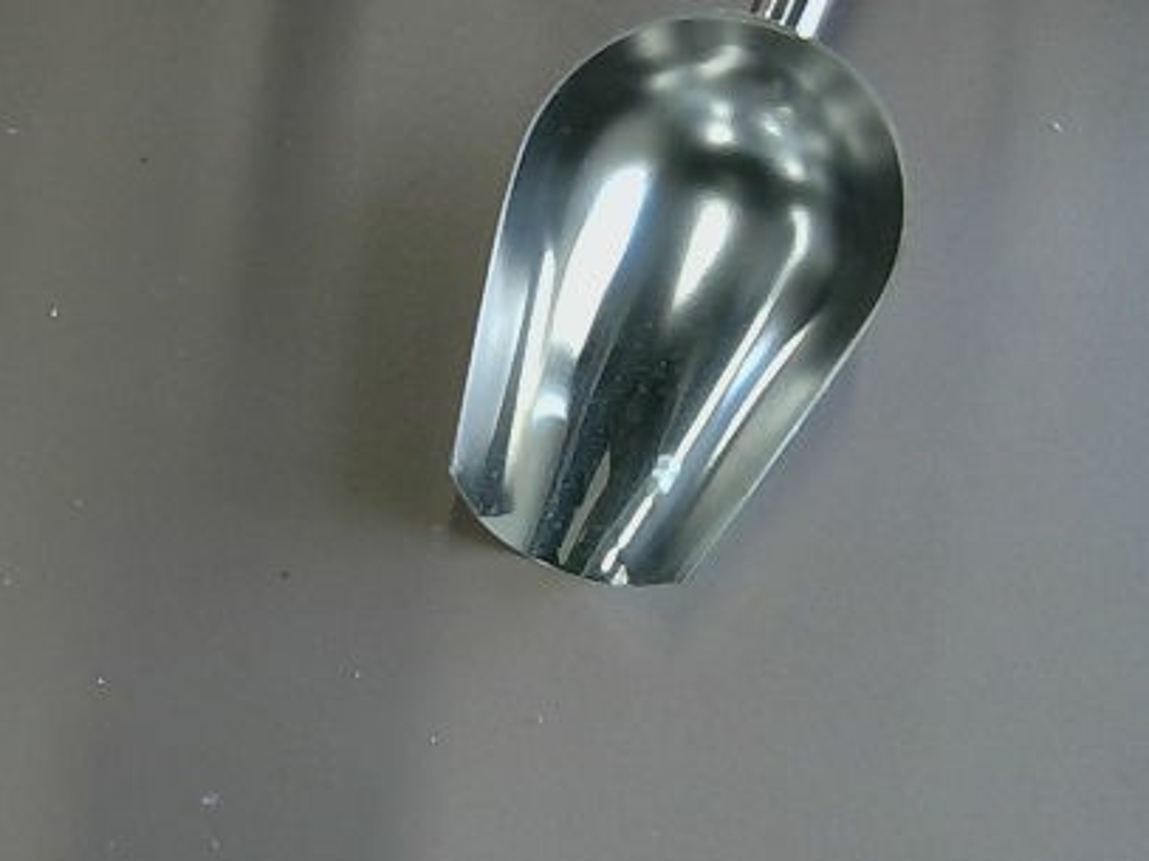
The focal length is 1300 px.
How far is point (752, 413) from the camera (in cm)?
34.8
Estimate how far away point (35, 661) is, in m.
0.357
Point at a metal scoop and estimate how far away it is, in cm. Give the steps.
Location: (698, 238)
Endpoints: (551, 96), (903, 190)
Apparent size = √((903 − 551)² + (190 − 96)²) = 364 px
Real size ≈ 9.3 cm
Distance = focal length × real size ÷ apparent size = 1300 × 9.3 ÷ 364 = 33.2 cm
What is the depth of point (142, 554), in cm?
35.9
